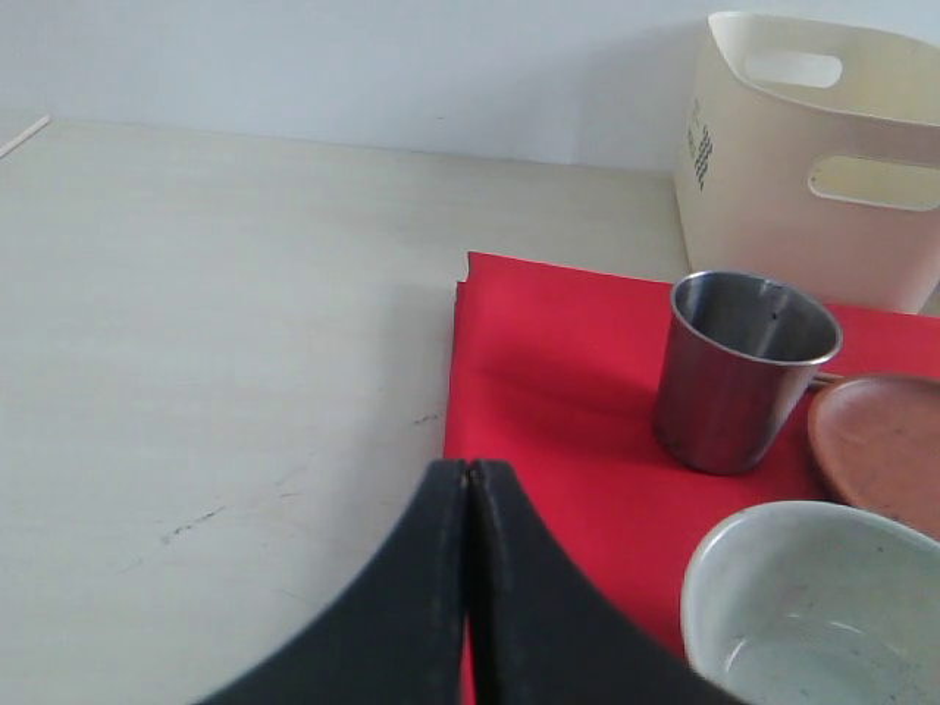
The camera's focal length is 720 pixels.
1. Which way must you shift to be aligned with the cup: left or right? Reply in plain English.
Measured against the claw, the cup lies right.
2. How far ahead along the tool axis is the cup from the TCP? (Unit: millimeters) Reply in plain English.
The along-axis distance from the fingertips to the cup works out to 187 millimetres.
